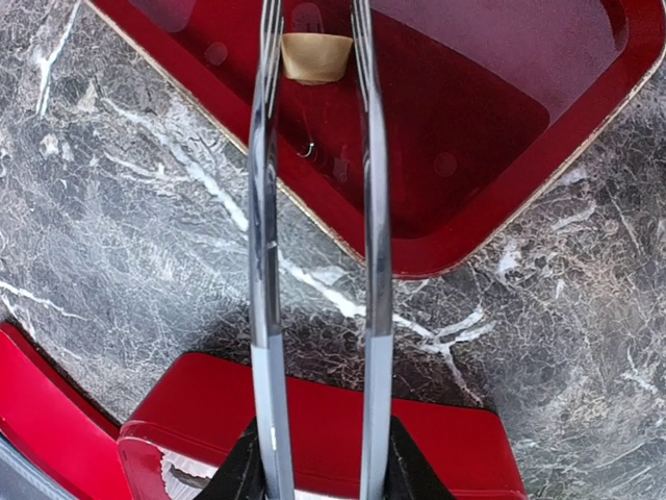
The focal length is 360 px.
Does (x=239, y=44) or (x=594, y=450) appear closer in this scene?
(x=239, y=44)

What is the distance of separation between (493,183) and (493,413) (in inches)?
4.64

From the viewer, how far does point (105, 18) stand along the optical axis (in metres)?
0.099

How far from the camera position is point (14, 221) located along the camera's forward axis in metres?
0.159

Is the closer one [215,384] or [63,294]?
[215,384]

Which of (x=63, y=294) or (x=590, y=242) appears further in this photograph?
(x=63, y=294)

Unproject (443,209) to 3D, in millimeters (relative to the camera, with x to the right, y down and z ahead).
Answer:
(45, -15, 127)

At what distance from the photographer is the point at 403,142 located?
0.399 ft

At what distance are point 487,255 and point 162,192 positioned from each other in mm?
138

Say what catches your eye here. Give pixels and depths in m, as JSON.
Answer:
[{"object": "box wall", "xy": [312, 427], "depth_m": 0.136}, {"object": "dark red tray", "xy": [468, 115], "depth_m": 0.115}, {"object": "tan chocolate", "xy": [315, 56], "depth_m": 0.103}]

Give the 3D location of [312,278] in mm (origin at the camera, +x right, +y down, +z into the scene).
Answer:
(-4, 11, 145)

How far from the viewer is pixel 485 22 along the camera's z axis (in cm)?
10.2

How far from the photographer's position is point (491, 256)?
133mm

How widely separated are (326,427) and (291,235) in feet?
0.265

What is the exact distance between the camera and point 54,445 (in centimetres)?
23.3

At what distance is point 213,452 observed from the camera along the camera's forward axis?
0.373 feet

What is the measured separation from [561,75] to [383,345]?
121mm

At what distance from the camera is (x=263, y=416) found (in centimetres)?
6.9
